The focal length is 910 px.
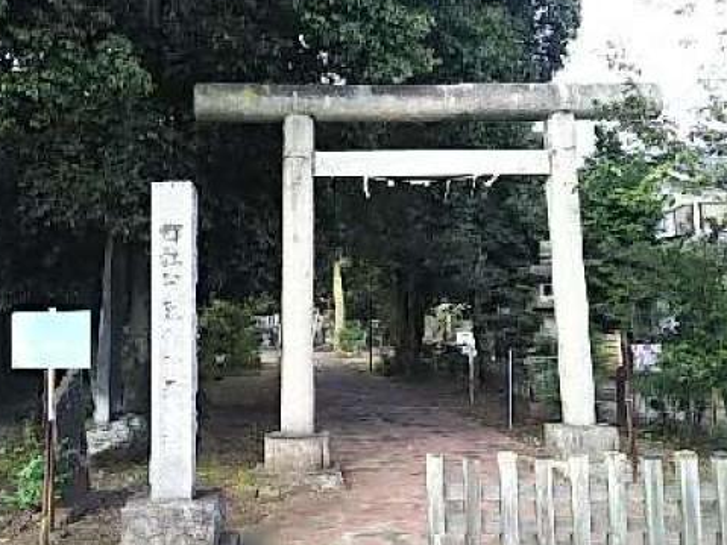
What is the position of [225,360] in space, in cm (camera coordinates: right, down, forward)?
(-413, 263, 2706)

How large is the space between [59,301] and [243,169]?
4105mm

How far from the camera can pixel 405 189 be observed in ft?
60.5

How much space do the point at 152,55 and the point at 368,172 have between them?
3.23 m

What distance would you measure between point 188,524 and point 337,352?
34077 millimetres

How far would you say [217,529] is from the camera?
701cm

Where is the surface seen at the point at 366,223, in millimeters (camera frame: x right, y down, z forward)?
(66, -1081, 20220)

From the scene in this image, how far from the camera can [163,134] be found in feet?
37.4

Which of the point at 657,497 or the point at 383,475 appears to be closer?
the point at 657,497

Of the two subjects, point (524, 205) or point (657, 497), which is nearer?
point (657, 497)

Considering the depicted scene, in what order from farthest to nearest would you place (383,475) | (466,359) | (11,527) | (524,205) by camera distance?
(466,359) > (524,205) > (383,475) > (11,527)

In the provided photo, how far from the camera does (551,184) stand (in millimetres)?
11547

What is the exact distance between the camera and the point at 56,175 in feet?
36.5

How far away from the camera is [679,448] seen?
40.0 feet

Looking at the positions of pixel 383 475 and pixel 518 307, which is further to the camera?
pixel 518 307

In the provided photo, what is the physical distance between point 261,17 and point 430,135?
3738 mm

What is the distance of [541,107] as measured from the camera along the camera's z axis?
11334 millimetres

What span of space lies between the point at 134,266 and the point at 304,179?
149 inches

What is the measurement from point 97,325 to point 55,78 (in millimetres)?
7268

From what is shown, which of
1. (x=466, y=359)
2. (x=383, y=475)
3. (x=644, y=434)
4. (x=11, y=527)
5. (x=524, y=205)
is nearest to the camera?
(x=11, y=527)

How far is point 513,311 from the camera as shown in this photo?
19.0 metres

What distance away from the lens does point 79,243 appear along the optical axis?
1393 cm

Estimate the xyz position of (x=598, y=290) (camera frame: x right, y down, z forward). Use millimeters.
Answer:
(3908, 302, 15211)
